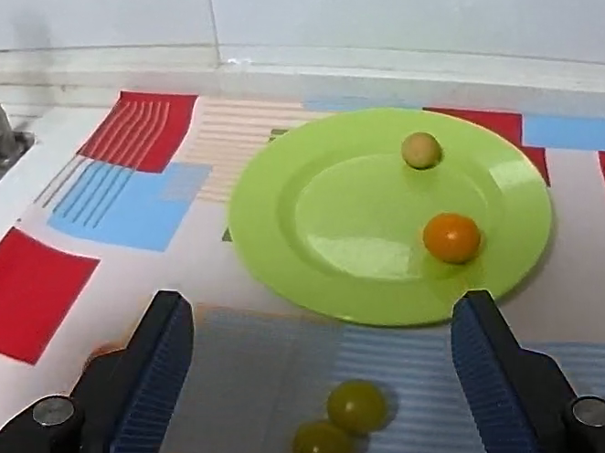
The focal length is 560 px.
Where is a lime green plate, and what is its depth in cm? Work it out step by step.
Location: (325, 213)
Opposite edges: (228, 217), (553, 217)
Apparent span = 553 - 228 = 325 px
Real span ~ 21.5 cm
Distance = focal length * real span / apparent span = 560 * 21.5 / 325 = 37.0 cm
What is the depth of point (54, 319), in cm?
32.3
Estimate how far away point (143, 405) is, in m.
0.084
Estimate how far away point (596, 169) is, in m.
0.411
